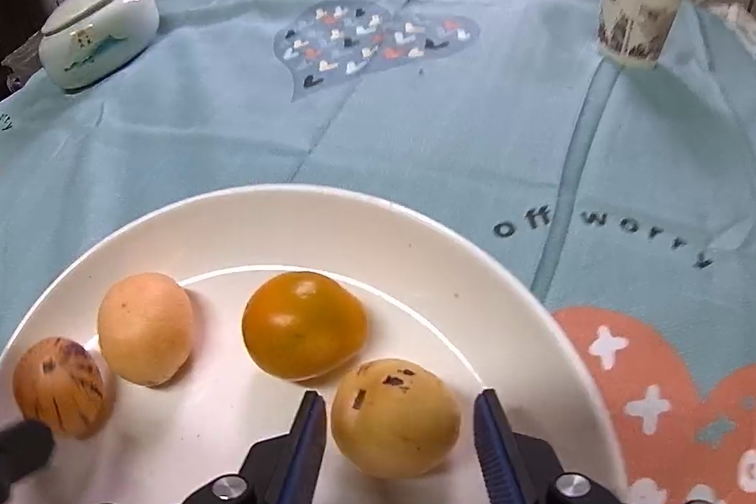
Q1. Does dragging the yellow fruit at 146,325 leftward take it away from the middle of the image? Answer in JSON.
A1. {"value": "yes"}

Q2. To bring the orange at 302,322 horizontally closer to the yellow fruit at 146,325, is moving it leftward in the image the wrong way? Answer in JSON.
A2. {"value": "no"}

